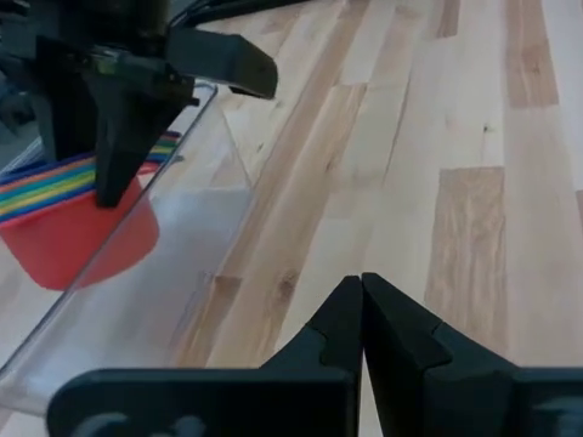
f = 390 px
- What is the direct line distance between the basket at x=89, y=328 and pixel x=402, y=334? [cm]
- 30.2 centimetres.
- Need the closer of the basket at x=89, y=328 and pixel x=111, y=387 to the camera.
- Pixel x=111, y=387.
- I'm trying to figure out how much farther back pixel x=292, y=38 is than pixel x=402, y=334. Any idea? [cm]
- 50.4 centimetres.
